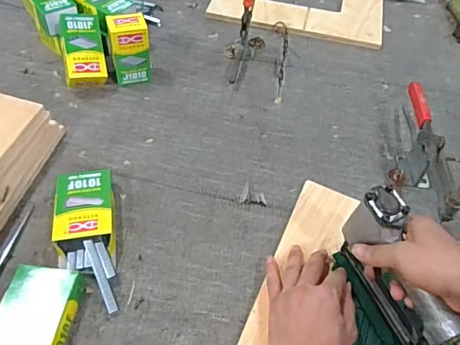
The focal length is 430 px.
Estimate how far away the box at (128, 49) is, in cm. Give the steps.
Opposite edges: (124, 14), (132, 84)
True size ≈ 12.9 cm
Size in the image = √((132 - 124)² + (84 - 14)²) = 70 px
Depth = focal length · true size / size in the image = 430 · 12.9 / 70 = 79.2 cm
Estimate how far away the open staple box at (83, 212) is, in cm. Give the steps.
Opposite edges: (64, 173), (63, 267)
True size ≈ 13.0 cm
Size in the image = √((64 - 63)² + (267 - 173)²) = 94 px
Depth = focal length · true size / size in the image = 430 · 13.0 / 94 = 59.5 cm
